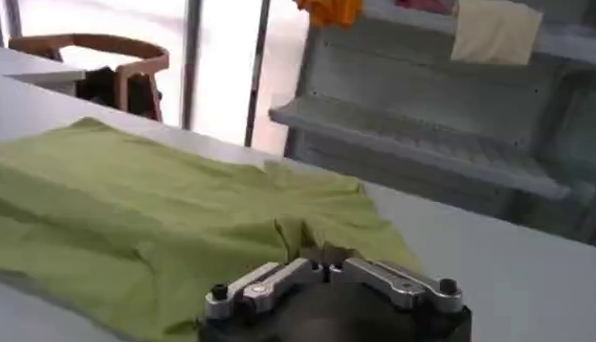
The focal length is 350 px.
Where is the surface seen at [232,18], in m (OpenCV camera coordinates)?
(-0.315, -0.736, 1.705)

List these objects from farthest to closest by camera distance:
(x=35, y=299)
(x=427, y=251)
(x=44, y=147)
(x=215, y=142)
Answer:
1. (x=215, y=142)
2. (x=44, y=147)
3. (x=427, y=251)
4. (x=35, y=299)

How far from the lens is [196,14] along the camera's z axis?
5.764ft

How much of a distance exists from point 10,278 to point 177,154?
0.875 ft

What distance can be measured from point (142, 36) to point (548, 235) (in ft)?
6.661

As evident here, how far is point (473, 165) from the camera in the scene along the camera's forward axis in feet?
3.203

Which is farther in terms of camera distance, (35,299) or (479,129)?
(479,129)

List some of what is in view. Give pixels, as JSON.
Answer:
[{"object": "T-shirt", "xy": [141, 211]}]

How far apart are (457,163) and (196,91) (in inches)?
55.63

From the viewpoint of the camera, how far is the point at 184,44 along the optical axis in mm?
1819

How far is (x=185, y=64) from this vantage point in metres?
1.843

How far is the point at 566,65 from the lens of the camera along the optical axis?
1113mm

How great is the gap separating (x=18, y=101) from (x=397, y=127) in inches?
40.06

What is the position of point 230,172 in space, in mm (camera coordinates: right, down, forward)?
(-89, 2, 470)

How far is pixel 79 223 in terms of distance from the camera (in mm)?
312

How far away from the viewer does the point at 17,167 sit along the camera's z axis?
1.303 feet

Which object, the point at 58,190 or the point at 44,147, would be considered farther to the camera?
the point at 44,147

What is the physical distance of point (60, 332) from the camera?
22.2 cm
